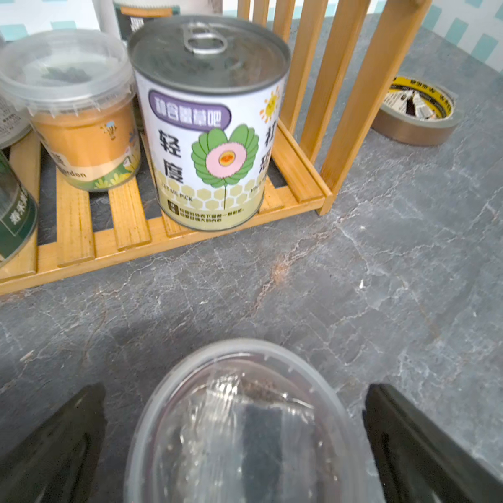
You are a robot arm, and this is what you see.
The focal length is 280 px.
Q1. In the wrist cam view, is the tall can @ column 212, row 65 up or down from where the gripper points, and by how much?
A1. Up by 98 mm.

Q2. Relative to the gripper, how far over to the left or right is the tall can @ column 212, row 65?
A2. Left by 9 mm.

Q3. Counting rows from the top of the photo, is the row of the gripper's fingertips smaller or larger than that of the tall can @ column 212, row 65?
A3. Larger.

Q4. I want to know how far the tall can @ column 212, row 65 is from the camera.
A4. Roughly 125 mm.

